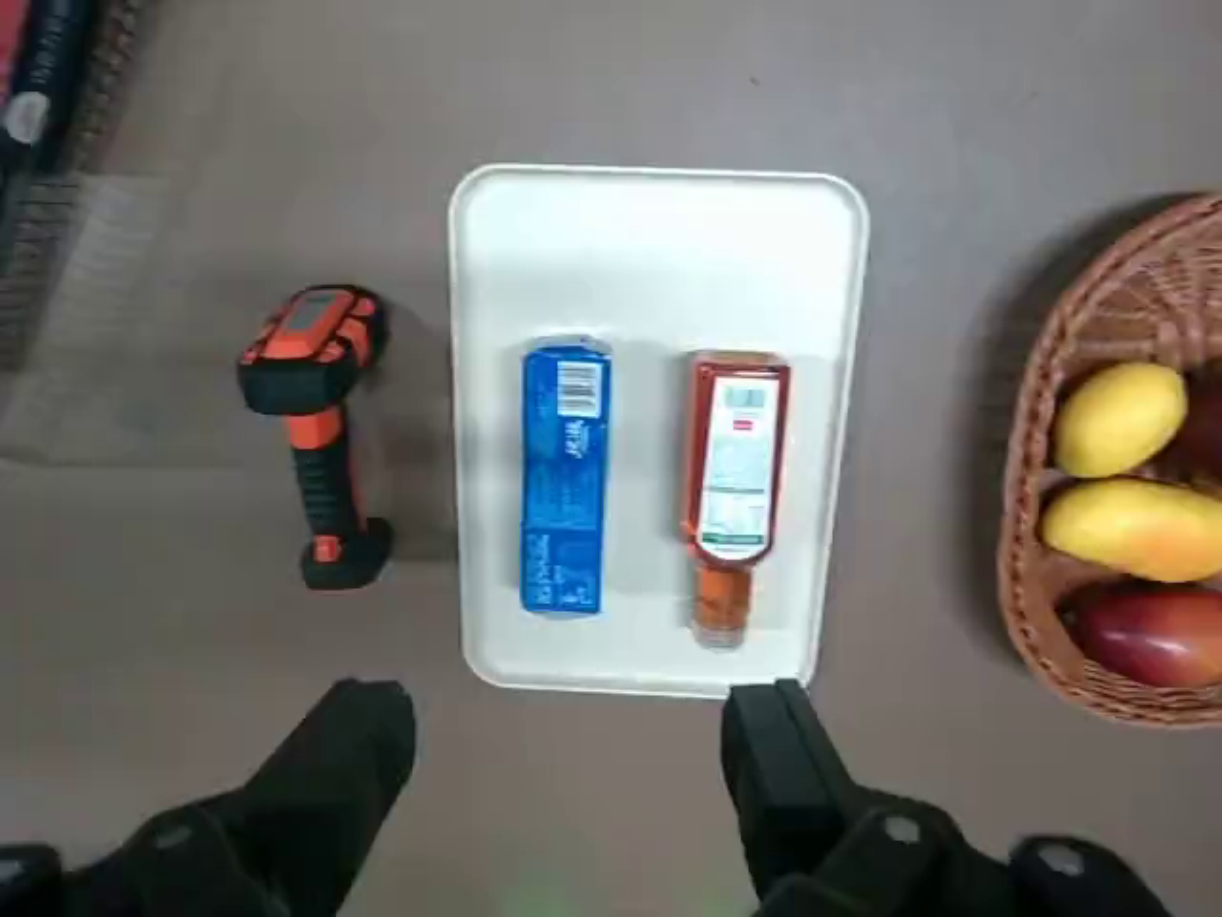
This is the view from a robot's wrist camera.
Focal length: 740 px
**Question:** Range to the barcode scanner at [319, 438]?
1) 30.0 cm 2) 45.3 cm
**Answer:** 2) 45.3 cm

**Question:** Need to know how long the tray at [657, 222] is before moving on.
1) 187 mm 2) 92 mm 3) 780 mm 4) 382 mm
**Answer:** 4) 382 mm

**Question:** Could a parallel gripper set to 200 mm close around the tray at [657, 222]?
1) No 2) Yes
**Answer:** 1) No

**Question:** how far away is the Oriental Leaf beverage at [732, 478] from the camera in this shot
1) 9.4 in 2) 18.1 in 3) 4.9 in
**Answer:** 2) 18.1 in

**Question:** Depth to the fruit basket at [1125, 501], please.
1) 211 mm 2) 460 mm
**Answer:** 2) 460 mm

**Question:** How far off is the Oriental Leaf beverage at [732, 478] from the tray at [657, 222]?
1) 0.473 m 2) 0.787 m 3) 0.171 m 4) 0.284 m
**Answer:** 3) 0.171 m

